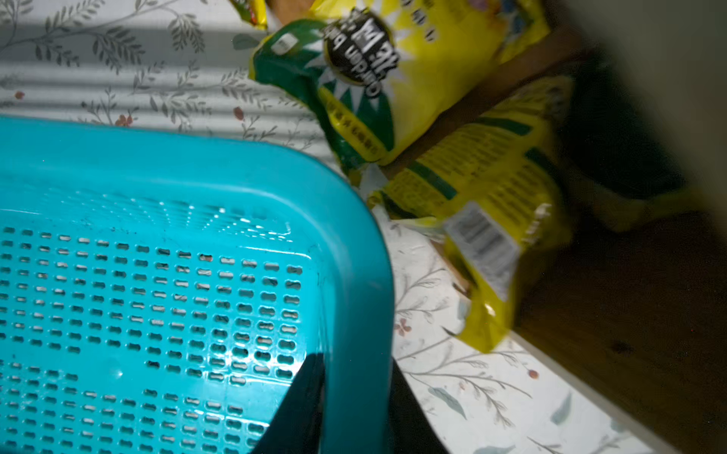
depth order the point at <211, 375> vs the point at <515, 151> - farther	the point at <211, 375>
depth at the point at <74, 170>	6 centimeters
the point at <535, 438> camera depth	19 centimeters
depth of the point at <533, 228>	10 centimeters
the point at <135, 343> camera distance	17 centimeters
the point at <74, 170> to the point at <535, 438> straight line	29 centimeters
